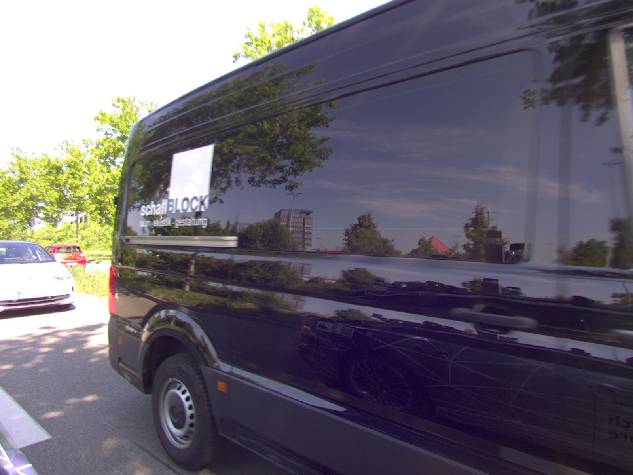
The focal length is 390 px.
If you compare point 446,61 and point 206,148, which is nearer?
point 446,61

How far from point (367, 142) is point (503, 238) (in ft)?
2.18

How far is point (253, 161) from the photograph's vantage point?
7.17ft

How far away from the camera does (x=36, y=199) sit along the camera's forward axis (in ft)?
148

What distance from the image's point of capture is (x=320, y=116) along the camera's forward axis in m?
1.90

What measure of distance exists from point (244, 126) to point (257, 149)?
0.57ft

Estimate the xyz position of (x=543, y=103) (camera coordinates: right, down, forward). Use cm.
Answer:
(75, -43, 133)

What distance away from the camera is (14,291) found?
751 cm

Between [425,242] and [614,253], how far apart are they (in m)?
1.86

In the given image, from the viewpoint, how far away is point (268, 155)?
2.14 meters

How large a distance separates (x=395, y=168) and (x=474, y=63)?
0.48 metres

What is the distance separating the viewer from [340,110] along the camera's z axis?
1.86m

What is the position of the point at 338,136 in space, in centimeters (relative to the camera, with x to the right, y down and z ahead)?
(10, -44, 179)

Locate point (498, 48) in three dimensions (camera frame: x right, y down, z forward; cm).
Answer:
(66, -67, 145)

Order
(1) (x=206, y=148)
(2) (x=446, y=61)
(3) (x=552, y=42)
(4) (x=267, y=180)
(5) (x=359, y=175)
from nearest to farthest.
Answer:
(3) (x=552, y=42)
(2) (x=446, y=61)
(5) (x=359, y=175)
(4) (x=267, y=180)
(1) (x=206, y=148)

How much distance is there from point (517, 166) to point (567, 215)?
0.71ft

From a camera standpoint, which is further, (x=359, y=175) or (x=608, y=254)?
(x=608, y=254)

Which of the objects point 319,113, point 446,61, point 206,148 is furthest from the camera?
point 206,148

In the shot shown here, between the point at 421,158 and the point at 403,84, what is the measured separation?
0.94 ft

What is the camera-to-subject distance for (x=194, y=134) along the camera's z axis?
2488mm

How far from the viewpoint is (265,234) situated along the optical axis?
2052mm

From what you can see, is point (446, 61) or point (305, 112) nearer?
point (446, 61)

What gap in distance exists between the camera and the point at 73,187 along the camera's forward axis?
3483 cm
